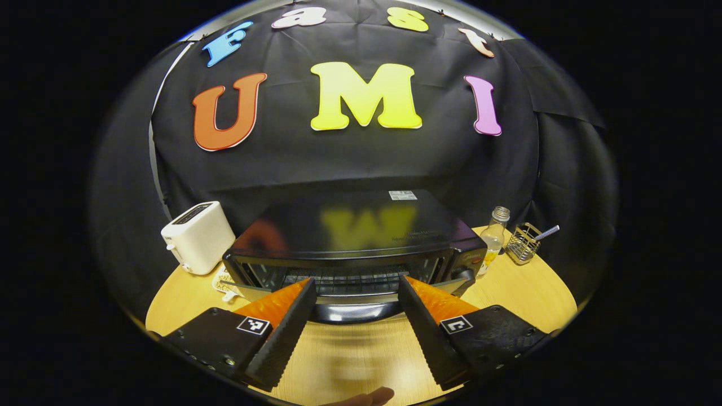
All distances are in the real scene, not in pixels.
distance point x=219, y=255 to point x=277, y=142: 386mm.
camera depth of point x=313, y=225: 219mm.
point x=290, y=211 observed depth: 264mm.
